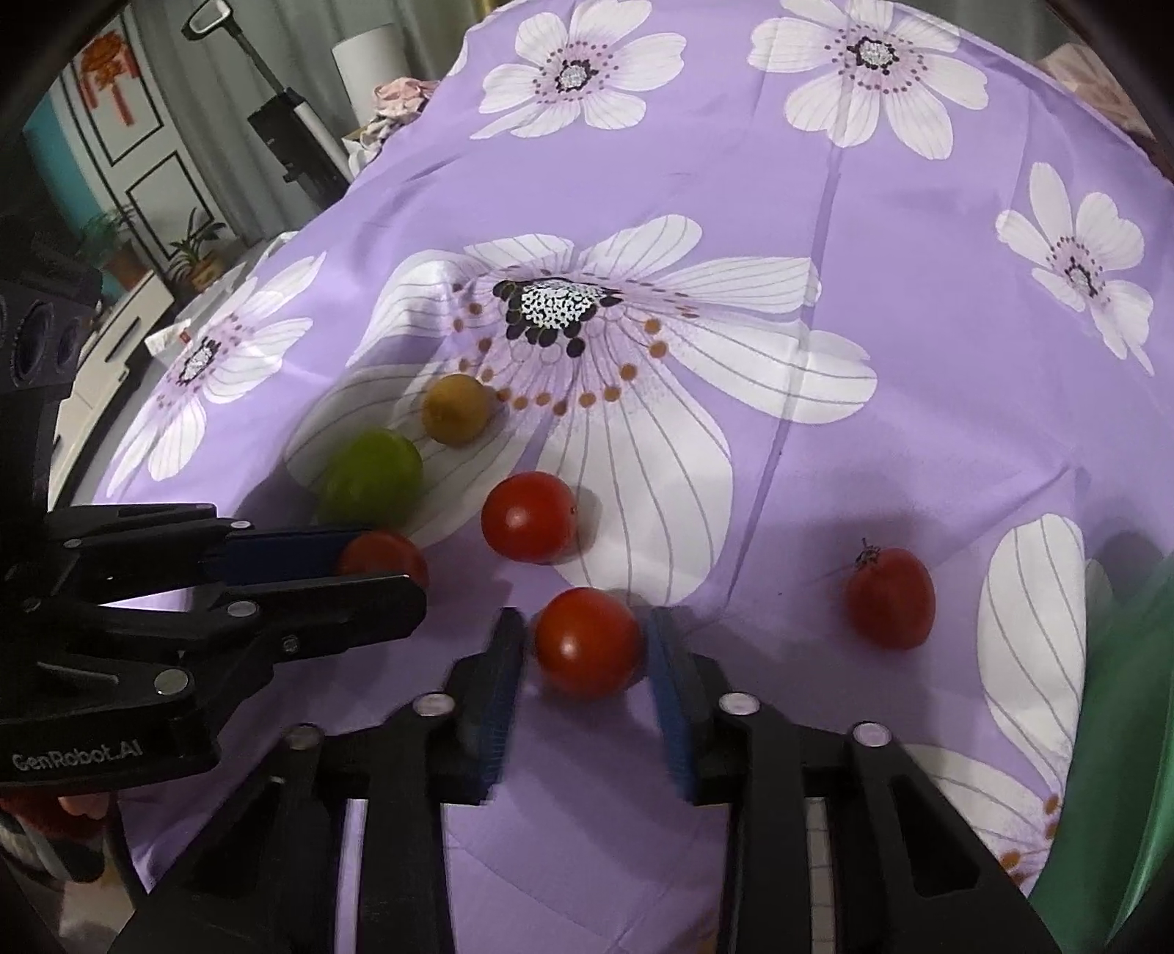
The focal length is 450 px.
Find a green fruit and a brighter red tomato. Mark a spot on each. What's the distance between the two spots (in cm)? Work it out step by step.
Green fruit: pixel (373, 481), depth ≈ 13.6 cm
Brighter red tomato: pixel (588, 643), depth ≈ 10.5 cm
Offset in the image plane ≈ 8.1 cm
Depth offset = 13.6 - 10.5 = 3.1 cm
Straight-line distance = √(offset in the image plane² + depth offset²) = √(8.1² + 3.1²) = 8.7 cm
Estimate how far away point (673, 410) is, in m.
0.153
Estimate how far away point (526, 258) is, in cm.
22.0
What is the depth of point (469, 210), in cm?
27.1
